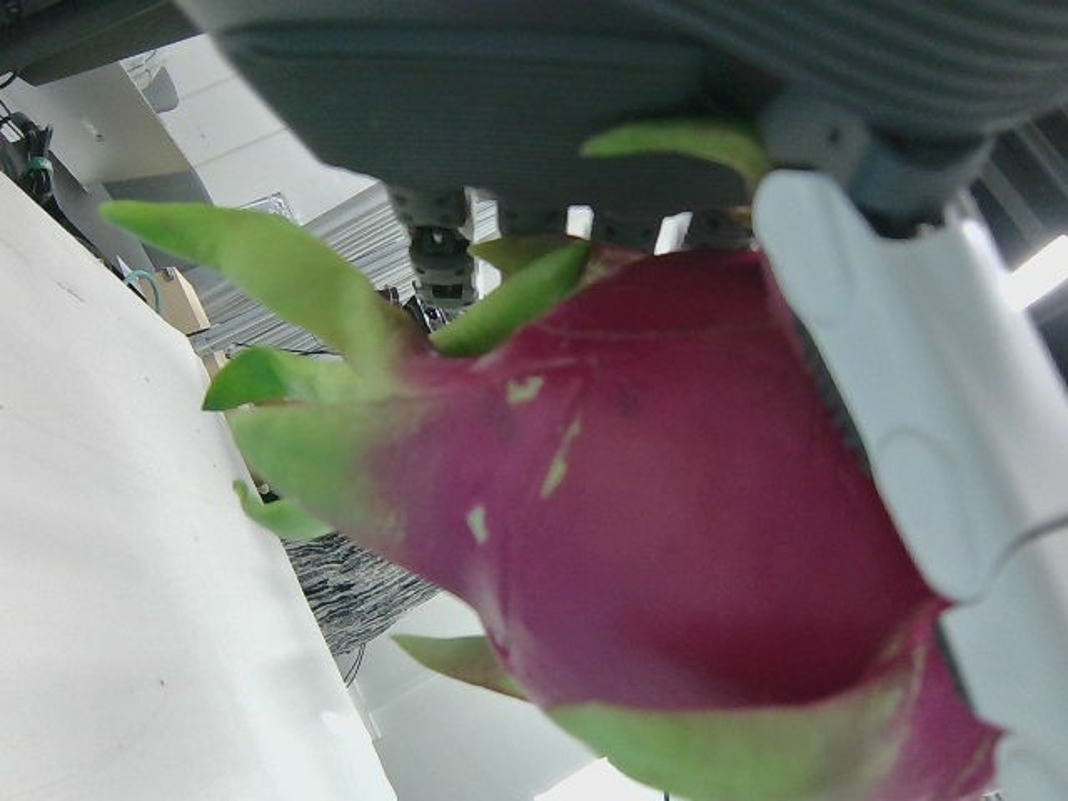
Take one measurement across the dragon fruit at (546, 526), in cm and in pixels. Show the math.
Actual size ≈ 6.8 cm
Edge pixels: (532, 702), (570, 245)
Apparent size = √((570 - 532)² + (702 - 245)²) = 459 px
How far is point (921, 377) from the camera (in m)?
0.072
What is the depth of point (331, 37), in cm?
7.8
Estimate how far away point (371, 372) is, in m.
0.125
